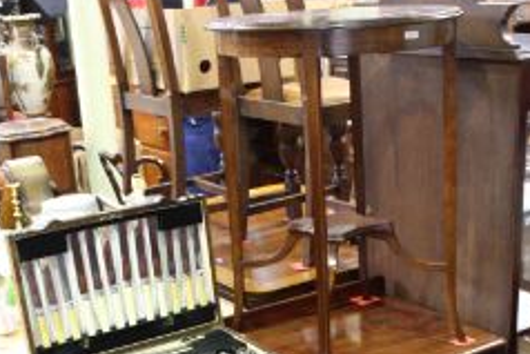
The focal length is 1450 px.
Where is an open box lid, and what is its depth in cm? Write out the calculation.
Location: (114, 281)
Endpoints: (23, 310), (210, 250)
Apparent span = sqrt((210 - 23)**2 + (310 - 250)**2) = 196 px
True span ~ 38.7 cm
Distance = focal length * true span / apparent span = 1450 * 38.7 / 196 = 286.3 cm
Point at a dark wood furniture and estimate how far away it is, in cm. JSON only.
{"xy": [484, 201], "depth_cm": 298.8}
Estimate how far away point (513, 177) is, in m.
2.891
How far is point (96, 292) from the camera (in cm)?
283.3
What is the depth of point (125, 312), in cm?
288.2
